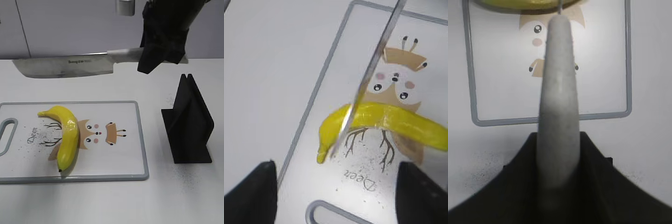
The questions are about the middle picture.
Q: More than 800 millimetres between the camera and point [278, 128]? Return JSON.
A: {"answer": false}
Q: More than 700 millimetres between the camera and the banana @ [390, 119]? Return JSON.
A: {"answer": false}
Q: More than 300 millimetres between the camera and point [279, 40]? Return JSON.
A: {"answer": true}
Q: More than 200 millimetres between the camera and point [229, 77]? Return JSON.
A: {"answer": true}
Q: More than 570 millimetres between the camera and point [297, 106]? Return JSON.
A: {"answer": false}
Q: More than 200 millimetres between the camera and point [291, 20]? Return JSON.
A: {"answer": true}
